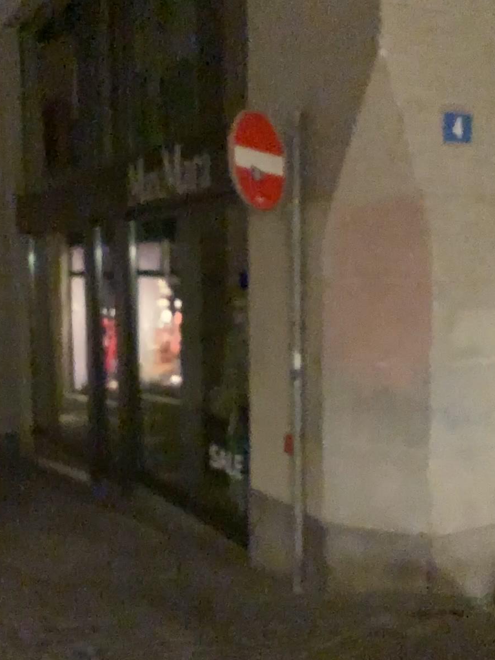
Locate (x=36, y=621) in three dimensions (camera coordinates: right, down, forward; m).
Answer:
(-1.09, 1.51, 4.59)

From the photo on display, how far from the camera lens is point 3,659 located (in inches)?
159

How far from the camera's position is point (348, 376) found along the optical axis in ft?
16.0

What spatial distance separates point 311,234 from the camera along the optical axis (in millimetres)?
4920

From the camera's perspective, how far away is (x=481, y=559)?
4.80 m

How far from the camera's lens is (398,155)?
454 centimetres

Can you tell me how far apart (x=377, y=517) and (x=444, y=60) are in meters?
2.38

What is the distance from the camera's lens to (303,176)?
5.02 meters

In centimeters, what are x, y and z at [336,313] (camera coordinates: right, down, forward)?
(48, -9, 489)

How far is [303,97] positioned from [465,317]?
1.47 meters

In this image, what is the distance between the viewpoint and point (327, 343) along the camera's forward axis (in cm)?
492

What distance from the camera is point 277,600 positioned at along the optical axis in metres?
4.83

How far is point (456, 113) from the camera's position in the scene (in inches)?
184

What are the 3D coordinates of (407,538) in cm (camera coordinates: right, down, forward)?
(84, 110, 475)
